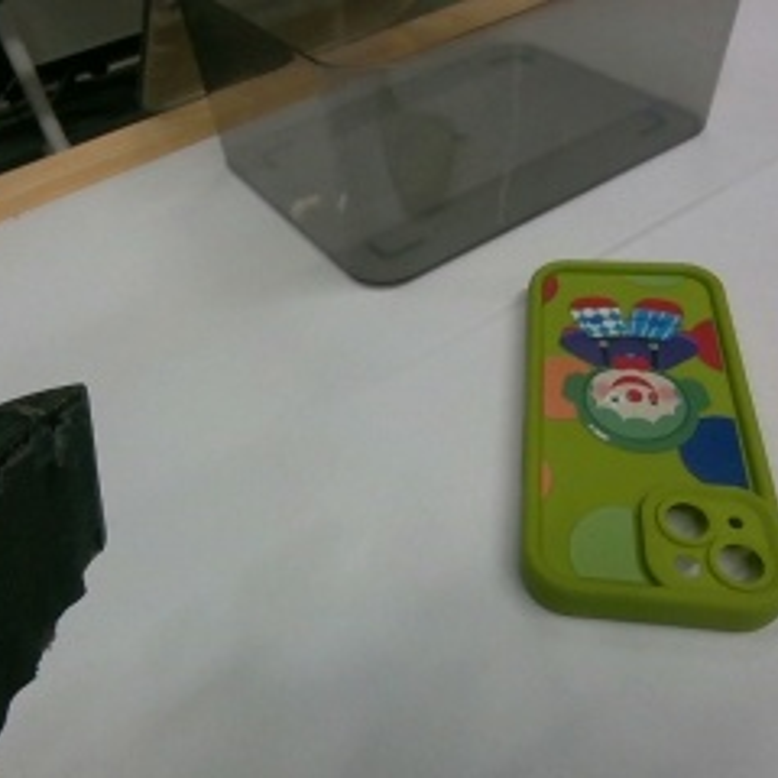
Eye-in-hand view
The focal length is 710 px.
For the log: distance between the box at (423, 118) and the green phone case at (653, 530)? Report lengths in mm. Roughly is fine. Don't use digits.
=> one hundred sixty-seven millimetres
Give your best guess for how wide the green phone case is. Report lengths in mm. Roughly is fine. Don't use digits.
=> seventy-four millimetres
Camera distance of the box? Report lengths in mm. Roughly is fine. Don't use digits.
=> two hundred sixty-three millimetres
